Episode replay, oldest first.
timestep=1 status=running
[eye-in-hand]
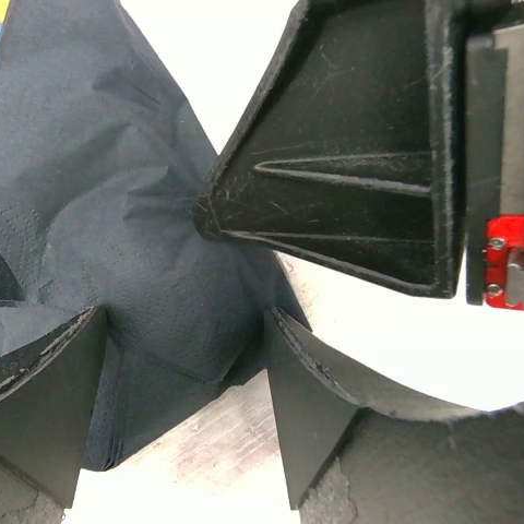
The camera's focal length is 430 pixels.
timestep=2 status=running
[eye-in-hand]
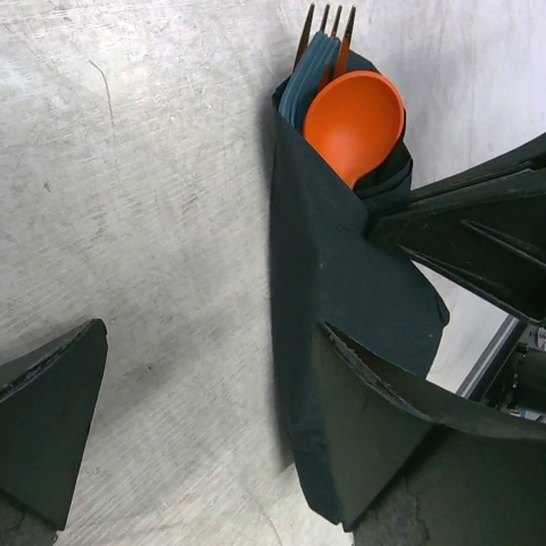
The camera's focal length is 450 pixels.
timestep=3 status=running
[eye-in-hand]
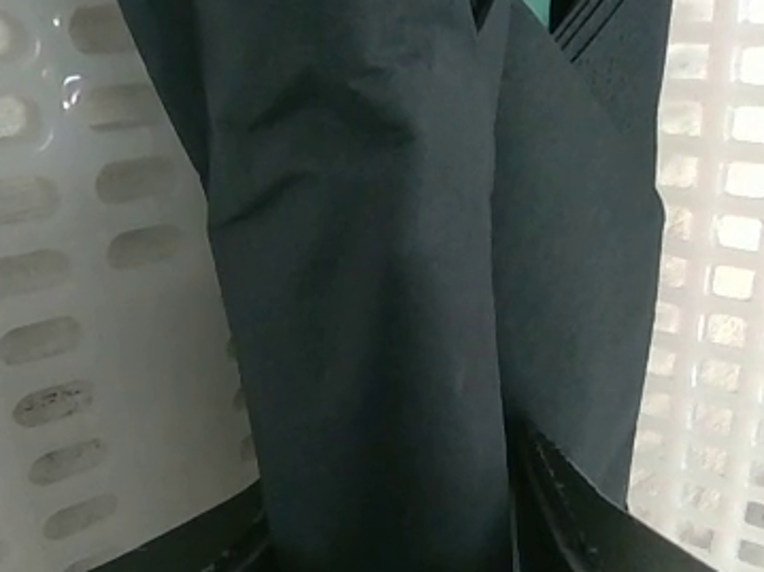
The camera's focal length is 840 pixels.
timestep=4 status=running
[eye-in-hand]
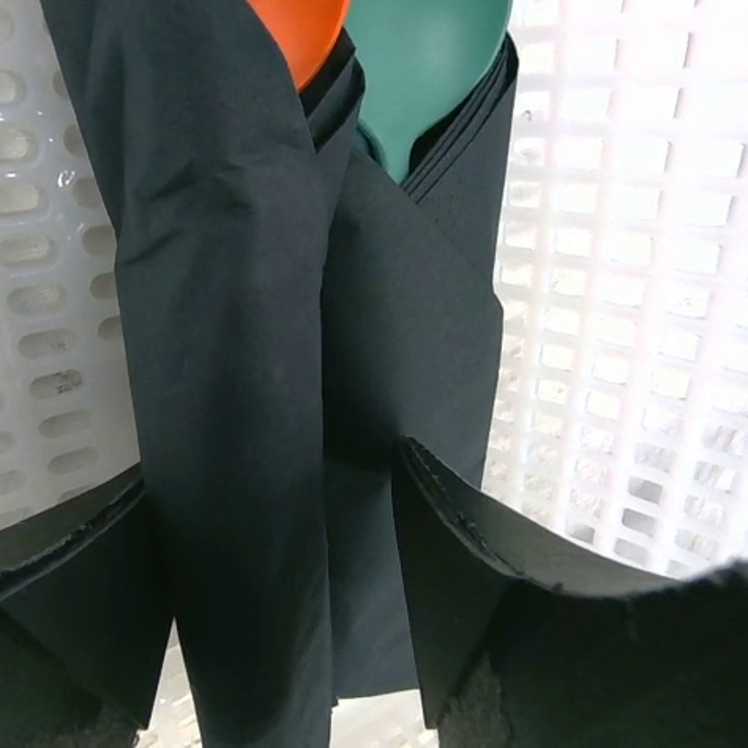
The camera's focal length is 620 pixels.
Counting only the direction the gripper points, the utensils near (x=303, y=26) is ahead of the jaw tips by 0.7 cm.
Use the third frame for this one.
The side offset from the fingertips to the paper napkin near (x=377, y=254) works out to 0.2 cm to the left.
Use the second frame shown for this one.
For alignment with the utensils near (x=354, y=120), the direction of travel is right.
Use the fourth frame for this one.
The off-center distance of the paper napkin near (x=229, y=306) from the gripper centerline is 0.6 cm to the left.
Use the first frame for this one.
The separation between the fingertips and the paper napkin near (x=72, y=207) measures 5.3 cm.
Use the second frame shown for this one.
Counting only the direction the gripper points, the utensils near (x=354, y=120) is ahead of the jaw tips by 8.6 cm.
